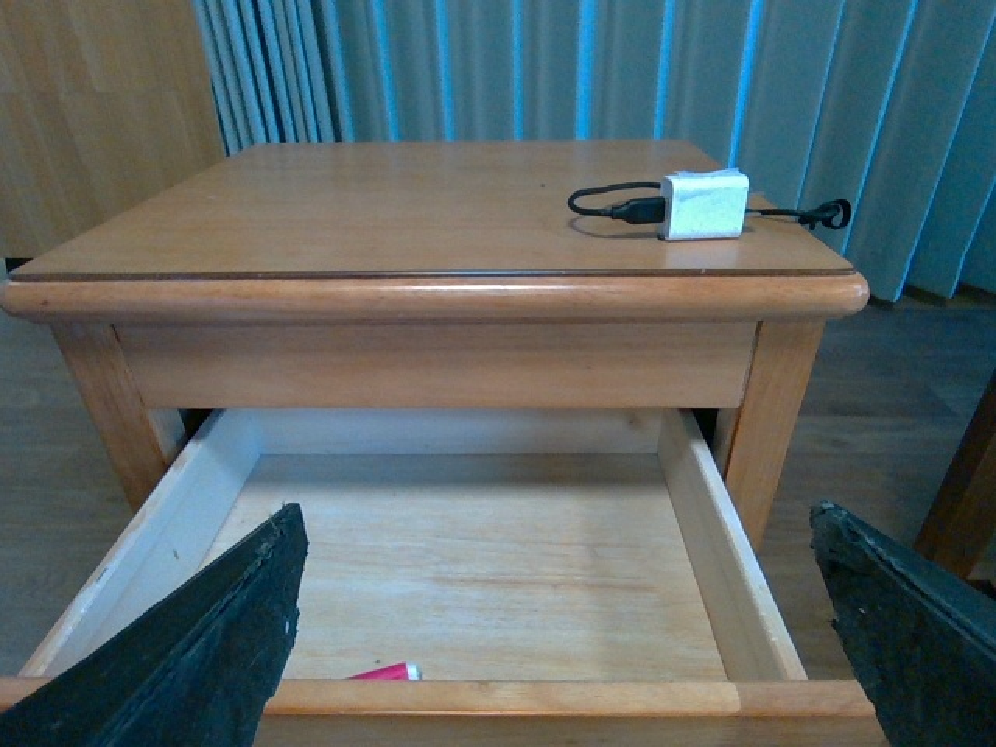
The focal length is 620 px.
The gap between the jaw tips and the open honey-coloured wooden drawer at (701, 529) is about 12.8 inches.
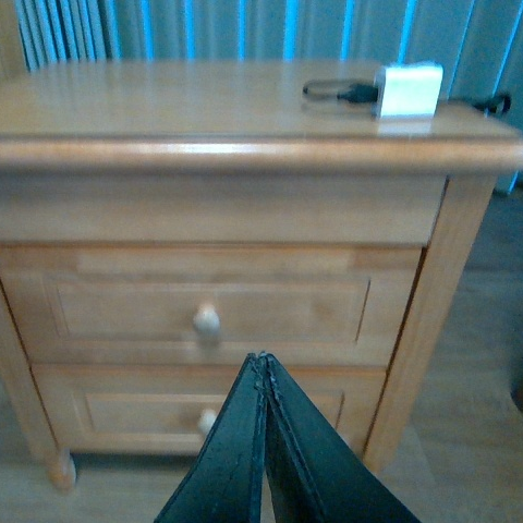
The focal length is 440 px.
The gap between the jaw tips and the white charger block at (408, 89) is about 12.5 inches.
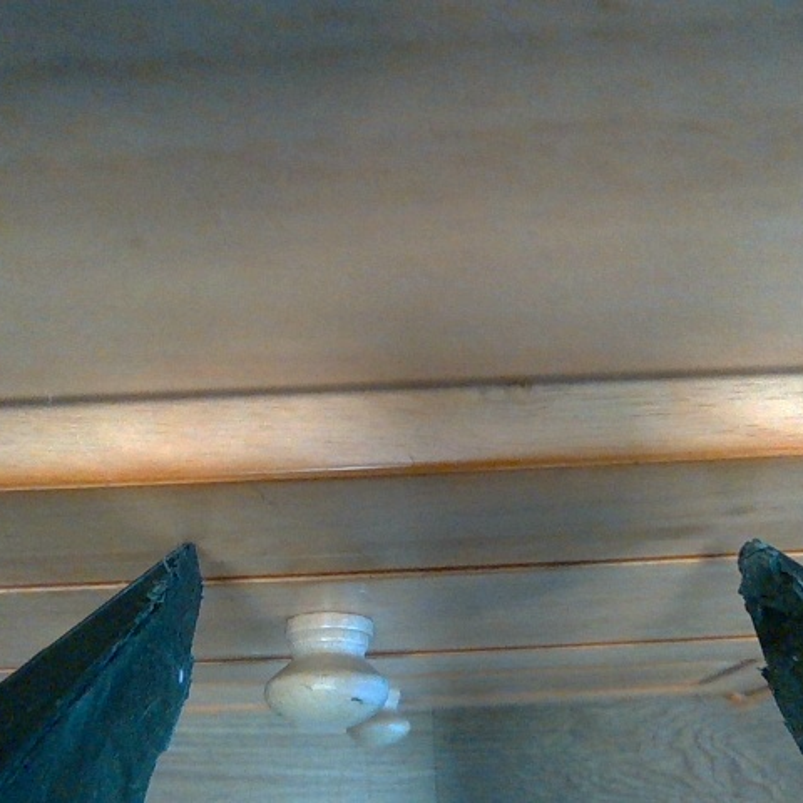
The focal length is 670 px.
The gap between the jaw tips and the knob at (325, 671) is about 1.3 inches.
